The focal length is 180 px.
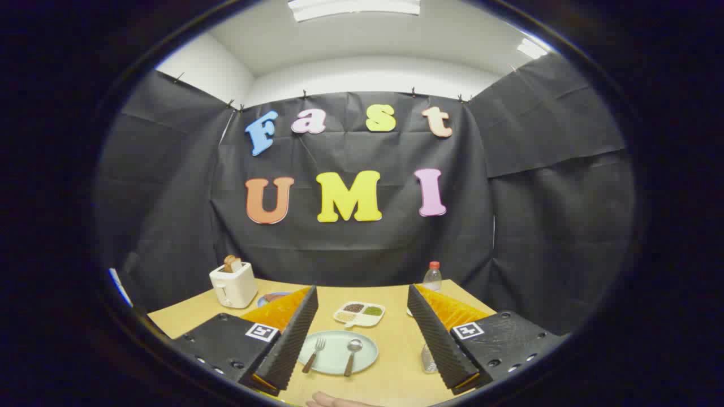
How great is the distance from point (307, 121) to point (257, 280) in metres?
1.118

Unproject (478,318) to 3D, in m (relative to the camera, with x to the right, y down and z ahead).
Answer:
(0.066, 0.075, 0.071)

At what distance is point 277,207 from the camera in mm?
933

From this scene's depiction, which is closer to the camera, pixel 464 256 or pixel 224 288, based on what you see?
pixel 224 288

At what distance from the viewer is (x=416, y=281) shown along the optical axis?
979 mm

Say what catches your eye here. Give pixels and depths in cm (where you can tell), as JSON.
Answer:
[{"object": "toaster", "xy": [232, 284], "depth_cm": 42.0}, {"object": "bottle", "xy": [432, 276], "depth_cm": 51.5}, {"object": "wooden table", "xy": [396, 333], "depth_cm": 41.2}, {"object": "pale round plate", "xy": [362, 346]}, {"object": "small divided dish", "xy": [360, 314], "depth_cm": 53.1}, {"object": "fork", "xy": [318, 347]}]

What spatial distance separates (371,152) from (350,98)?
52.5 cm

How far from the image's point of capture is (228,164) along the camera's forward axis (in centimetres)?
88.2

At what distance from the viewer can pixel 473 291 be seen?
3.048 feet

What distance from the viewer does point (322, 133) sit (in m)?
1.008

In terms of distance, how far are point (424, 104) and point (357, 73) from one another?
2.068ft

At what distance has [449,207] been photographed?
1023 millimetres

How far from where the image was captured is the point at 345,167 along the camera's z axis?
3.320ft

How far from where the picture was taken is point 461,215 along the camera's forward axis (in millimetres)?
1001

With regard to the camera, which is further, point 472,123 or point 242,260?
point 472,123

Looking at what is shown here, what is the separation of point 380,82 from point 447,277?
5.434 feet

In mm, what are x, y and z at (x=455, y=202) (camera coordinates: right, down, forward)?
(538, -42, 1024)

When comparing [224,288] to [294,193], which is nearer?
[224,288]
